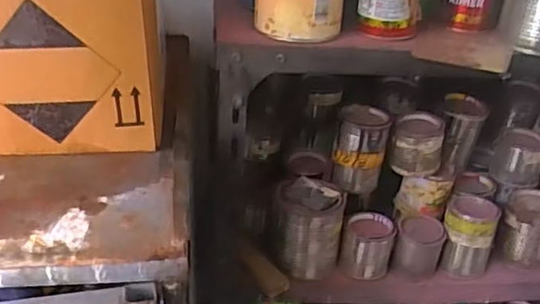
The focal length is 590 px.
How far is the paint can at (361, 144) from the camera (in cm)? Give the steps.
Opposite edges: (369, 105), (350, 193)
True size ≈ 13.0 cm
Size in pixels = √((369 - 350)² + (193 - 105)²) = 90 px
Depth = focal length × true size / size in pixels = 590 × 13.0 / 90 = 85.2 cm
